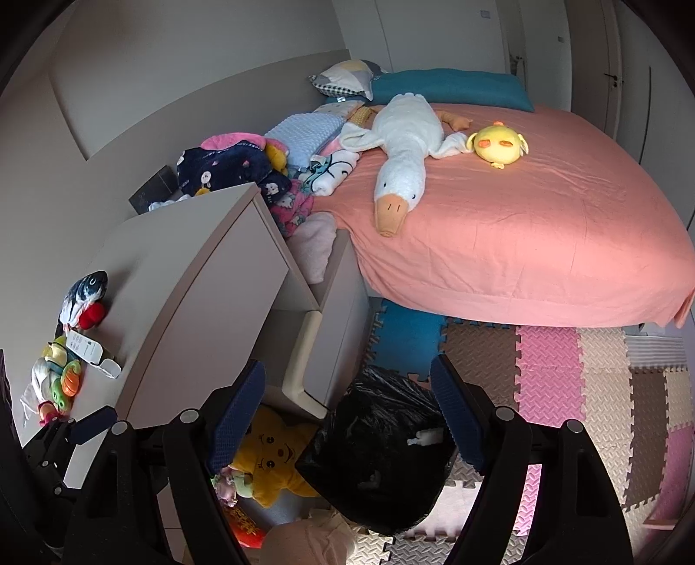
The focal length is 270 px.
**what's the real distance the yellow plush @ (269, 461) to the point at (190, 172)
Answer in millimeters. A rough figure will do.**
866

